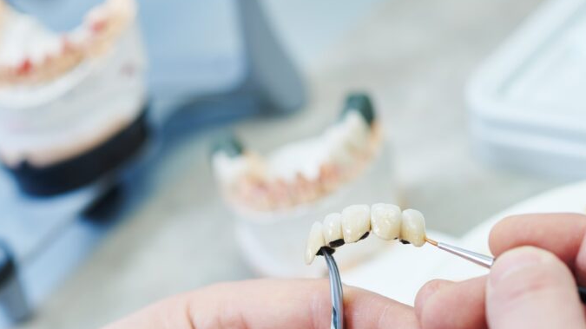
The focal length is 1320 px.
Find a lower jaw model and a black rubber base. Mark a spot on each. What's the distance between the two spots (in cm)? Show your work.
Lower jaw model: at (59, 92), depth ~ 45.8 cm
Black rubber base: at (82, 163), depth ~ 47.7 cm
Difference across the image ~ 2.3 cm
Depth difference = 47.7 - 45.8 = 1.9 cm
Straight-line distance = sqrt(difference across the image**2 + depth difference**2) = sqrt(2.3**2 + 1.9**2) = 3.0 cm
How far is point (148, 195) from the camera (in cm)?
50.5
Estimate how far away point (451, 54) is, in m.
0.539
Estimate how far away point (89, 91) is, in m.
0.465
